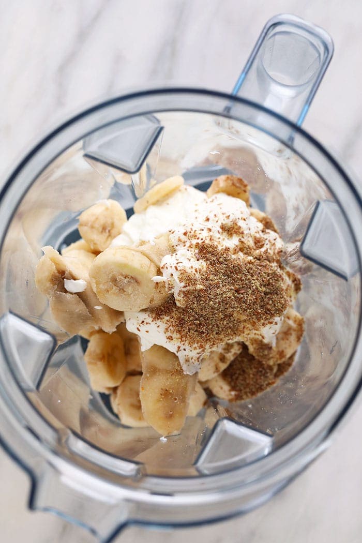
From where this photo was taken, how far away is the blender handle at (286,66)? Answer in centimeters. Round it. Tell me briefly.
=> Its depth is about 41 centimeters.
Along the viewing direction, how far away is pixel (214,302)? Answer in centimeters. Round it. Tell me briefly.
=> Depth: 40 centimeters.
Tell me whether the frozen banana slice at (164,391) is closer to the camera than pixel (13,127). Reply YES or NO.
=> YES.
Where along the depth axis is pixel (20,127), counting from the camera? Answer in centimeters. Round it. Tell me briefly.
=> 50 centimeters.
